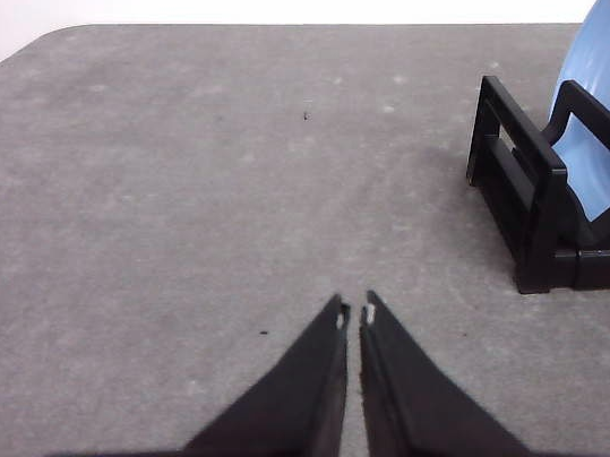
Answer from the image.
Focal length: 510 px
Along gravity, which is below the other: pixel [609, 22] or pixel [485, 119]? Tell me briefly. It's pixel [485, 119].
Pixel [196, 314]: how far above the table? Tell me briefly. Its height is 0.0 centimeters.
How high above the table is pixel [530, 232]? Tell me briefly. It's 3.9 centimeters up.
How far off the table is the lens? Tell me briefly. It's 20.7 centimeters up.
